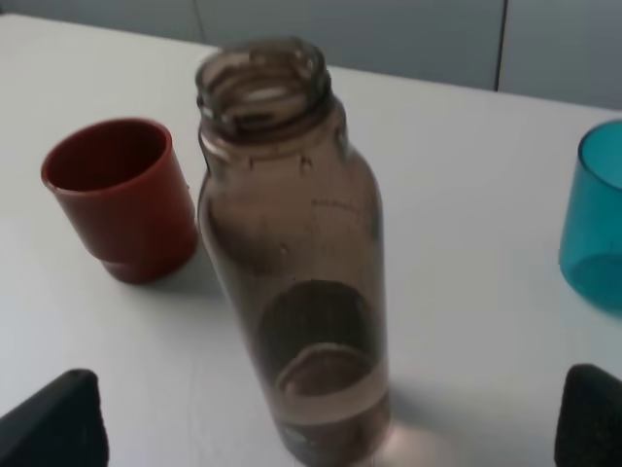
Is it the bottle at (290, 208) or the red cup at (113, 175) that's closer to the camera? bottle
Determine the length of the red cup at (113, 175). (Unit: centimetres) 11.0
How broad is the red cup at (113, 175), in centimetres? 7.3
